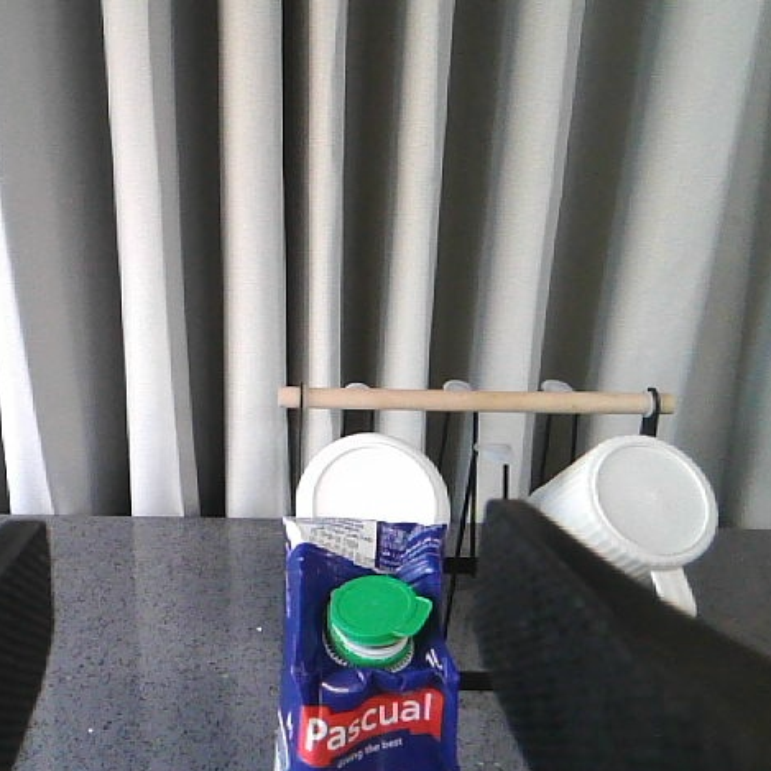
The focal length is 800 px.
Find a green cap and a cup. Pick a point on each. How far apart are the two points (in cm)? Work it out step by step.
Green cap: pixel (375, 612), depth ≈ 27.8 cm
Cup: pixel (635, 500), depth ≈ 44.8 cm
Difference in the image plane ≈ 16.3 cm
Depth difference = 44.8 - 27.8 = 17.0 cm
Total distance = √(difference in the image plane² + depth difference²) = √(16.3² + 17.0²) = 23.6 cm
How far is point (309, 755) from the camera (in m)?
0.265
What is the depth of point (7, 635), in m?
0.092
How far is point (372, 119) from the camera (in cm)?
58.4
